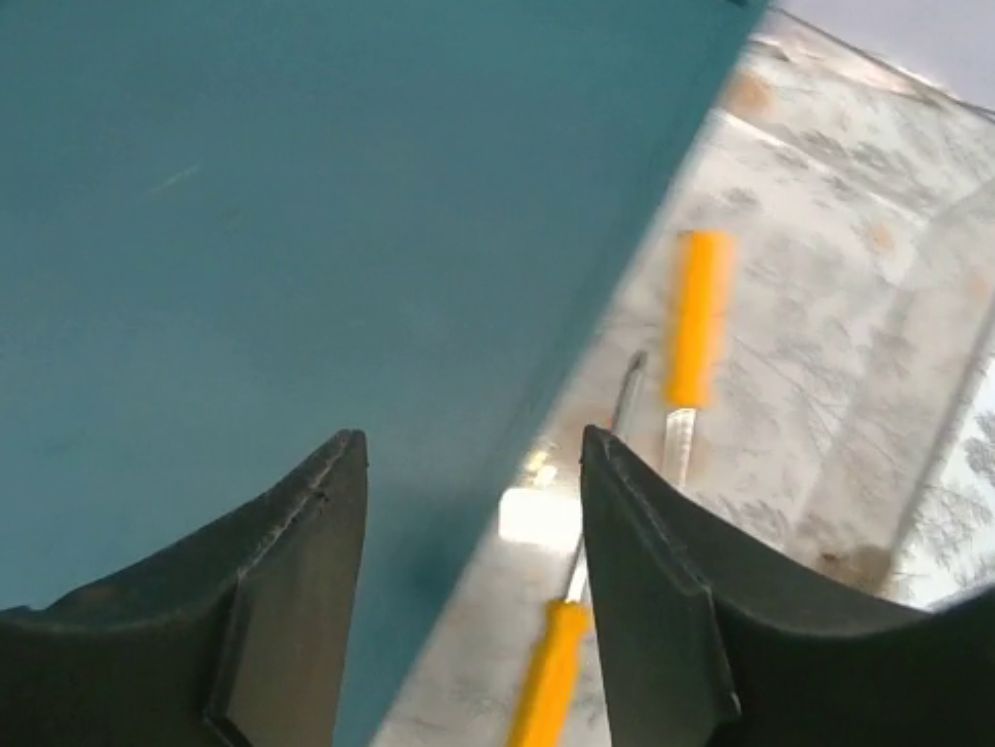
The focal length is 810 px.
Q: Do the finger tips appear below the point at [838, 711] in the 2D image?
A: no
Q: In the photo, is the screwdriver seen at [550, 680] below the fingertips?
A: yes
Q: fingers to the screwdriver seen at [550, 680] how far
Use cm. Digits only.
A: 16.0
